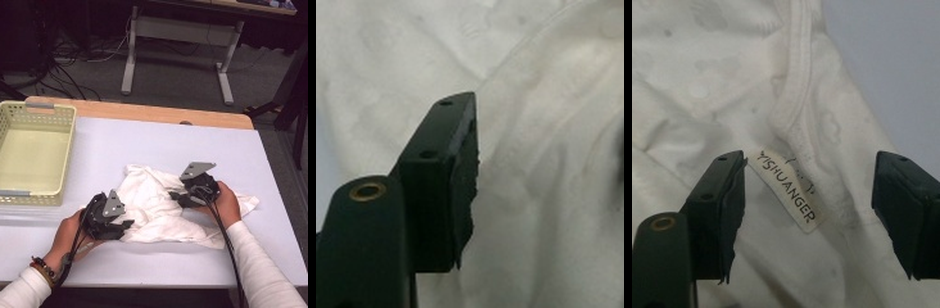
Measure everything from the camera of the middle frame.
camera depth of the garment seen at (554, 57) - 0.127 m.
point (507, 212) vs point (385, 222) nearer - Point (385, 222).
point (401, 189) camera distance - 0.078 m.
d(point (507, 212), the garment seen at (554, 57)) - 0.055 m.
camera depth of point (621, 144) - 0.102 m.
